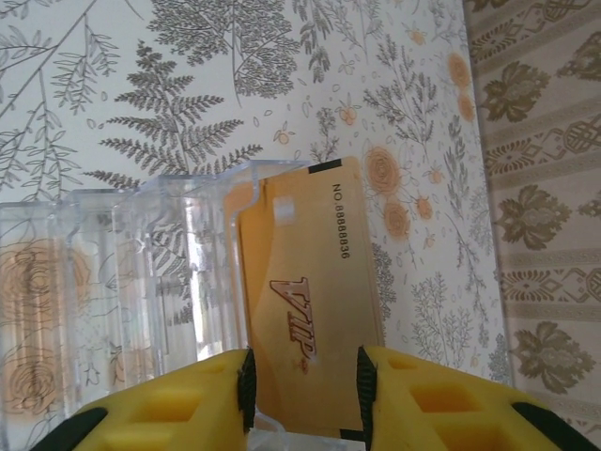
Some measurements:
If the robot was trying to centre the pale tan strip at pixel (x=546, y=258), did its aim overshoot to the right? no
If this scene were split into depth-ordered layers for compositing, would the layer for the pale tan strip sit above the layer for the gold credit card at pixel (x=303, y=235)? no
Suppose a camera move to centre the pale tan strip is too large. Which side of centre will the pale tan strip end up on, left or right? left
